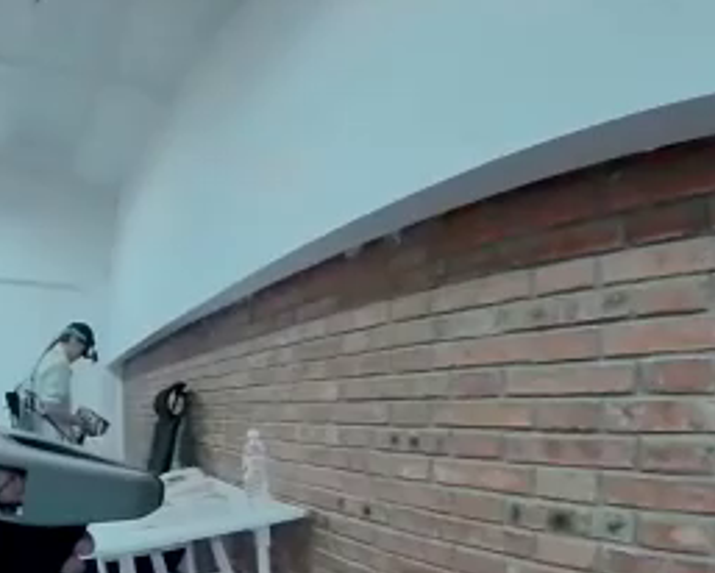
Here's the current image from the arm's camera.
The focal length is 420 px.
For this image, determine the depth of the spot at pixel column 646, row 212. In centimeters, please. 56.0
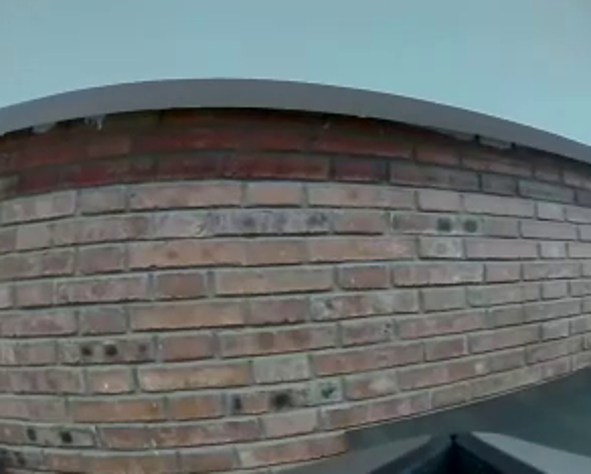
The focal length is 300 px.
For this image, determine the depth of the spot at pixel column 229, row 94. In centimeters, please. 60.5
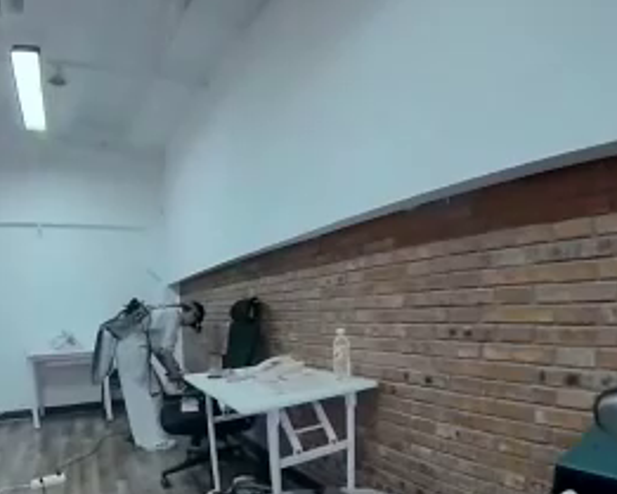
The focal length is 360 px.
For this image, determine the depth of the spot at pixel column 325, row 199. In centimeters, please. 154.9
